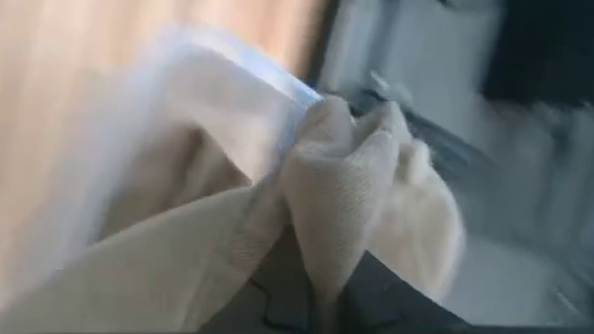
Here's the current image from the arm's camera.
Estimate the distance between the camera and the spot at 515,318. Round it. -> Somewhere near 3.1 m.
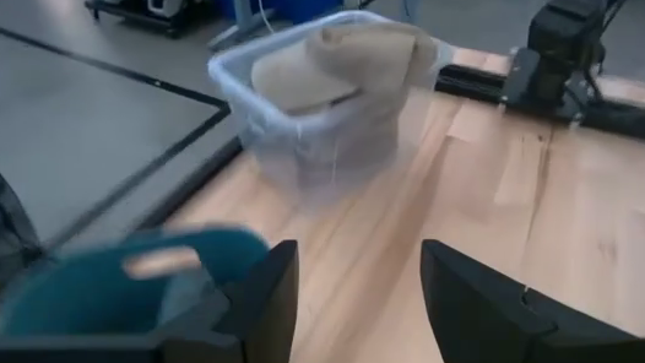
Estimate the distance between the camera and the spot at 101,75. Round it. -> Somewhere near 2.7 m.
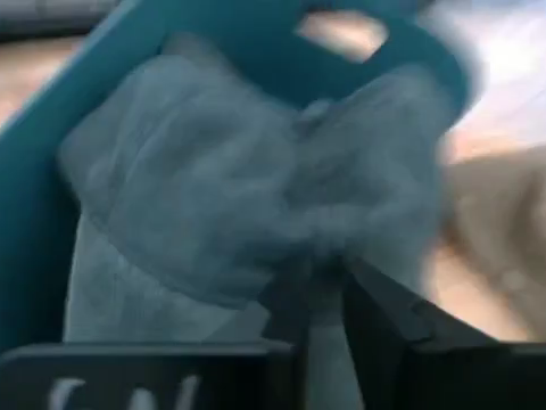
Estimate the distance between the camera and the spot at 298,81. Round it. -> Somewhere near 0.3 m.
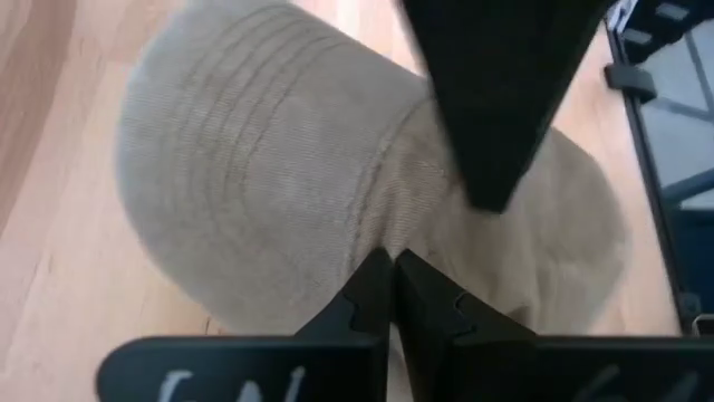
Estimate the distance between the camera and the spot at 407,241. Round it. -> Somewhere near 0.1 m.
